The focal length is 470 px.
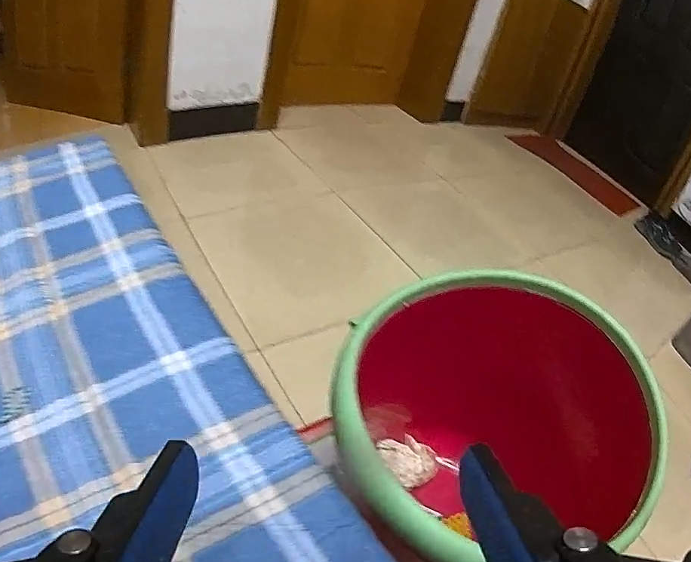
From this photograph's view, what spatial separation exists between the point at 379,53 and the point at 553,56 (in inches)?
42.64

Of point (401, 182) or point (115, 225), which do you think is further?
point (401, 182)

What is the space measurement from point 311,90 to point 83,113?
99.5 centimetres

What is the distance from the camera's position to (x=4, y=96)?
1.730m

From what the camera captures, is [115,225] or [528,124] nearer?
[115,225]

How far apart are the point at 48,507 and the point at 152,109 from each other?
1.526 m

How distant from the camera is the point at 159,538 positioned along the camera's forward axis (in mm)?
80

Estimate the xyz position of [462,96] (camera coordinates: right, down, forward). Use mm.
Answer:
(597, -956, 2210)

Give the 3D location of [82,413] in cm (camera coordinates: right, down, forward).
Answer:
(-12.5, 6.0, 18.8)

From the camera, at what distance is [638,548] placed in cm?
74.1

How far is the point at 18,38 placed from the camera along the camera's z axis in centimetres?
145.5

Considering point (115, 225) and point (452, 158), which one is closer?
point (115, 225)

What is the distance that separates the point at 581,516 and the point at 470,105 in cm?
231.3

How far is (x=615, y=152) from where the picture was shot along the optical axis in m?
2.383

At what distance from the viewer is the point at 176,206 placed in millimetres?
1257

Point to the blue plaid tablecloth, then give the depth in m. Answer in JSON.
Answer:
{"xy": [53, 311], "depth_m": 0.225}

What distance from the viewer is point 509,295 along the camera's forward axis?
1.203 ft

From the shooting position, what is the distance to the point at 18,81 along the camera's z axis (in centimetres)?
159.2
